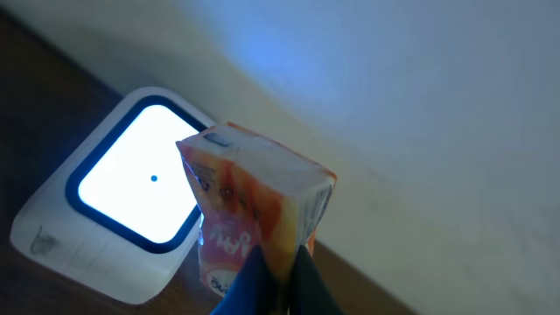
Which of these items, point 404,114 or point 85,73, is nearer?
point 404,114

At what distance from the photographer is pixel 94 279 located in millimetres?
179

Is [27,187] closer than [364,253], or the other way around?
[27,187]

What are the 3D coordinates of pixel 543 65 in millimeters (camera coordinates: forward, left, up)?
(156, -147, 51)

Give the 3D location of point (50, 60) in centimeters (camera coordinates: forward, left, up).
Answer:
(24.4, 19.7, 8.3)

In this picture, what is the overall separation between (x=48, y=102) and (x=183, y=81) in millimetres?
110

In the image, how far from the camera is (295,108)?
226 mm

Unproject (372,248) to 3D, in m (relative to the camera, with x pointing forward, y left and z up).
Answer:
(0.327, -0.109, -0.107)

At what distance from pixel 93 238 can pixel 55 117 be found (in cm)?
12.8

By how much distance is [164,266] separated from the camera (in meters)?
0.178

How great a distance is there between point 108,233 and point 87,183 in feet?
0.104

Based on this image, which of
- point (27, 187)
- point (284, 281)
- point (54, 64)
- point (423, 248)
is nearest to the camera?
point (284, 281)

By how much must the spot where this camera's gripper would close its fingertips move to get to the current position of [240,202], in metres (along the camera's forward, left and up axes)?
(0.002, 0.012, 0.019)

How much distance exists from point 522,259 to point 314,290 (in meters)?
0.307

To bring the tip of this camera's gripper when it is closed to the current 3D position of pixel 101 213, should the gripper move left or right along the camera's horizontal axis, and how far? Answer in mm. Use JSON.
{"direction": "left", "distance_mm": 102}

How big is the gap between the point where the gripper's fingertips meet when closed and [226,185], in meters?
0.031

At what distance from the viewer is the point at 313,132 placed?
9.32 inches

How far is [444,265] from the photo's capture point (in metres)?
0.307

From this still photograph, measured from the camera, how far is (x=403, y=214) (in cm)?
27.2

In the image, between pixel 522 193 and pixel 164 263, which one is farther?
pixel 522 193

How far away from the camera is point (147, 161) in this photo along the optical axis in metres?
0.182

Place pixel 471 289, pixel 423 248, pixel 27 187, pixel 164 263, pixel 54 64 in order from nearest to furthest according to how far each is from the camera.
pixel 164 263, pixel 27 187, pixel 54 64, pixel 423 248, pixel 471 289

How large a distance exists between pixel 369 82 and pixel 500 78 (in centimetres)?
7.5

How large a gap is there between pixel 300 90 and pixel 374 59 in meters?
0.056

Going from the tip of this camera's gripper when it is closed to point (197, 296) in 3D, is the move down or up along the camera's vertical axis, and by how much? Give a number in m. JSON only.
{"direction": "down", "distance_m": 0.083}

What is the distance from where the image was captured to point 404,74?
183 mm

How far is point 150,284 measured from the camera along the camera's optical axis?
17.8cm
